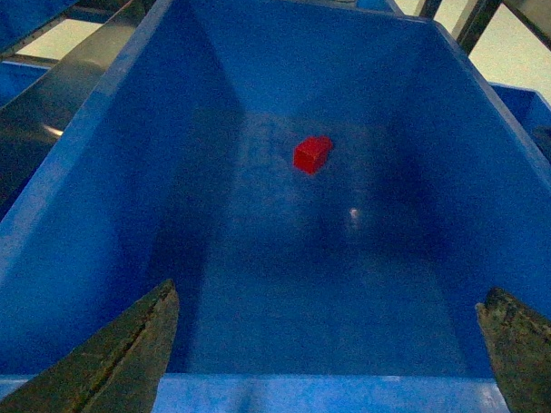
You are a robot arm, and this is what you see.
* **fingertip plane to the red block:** 37.8cm
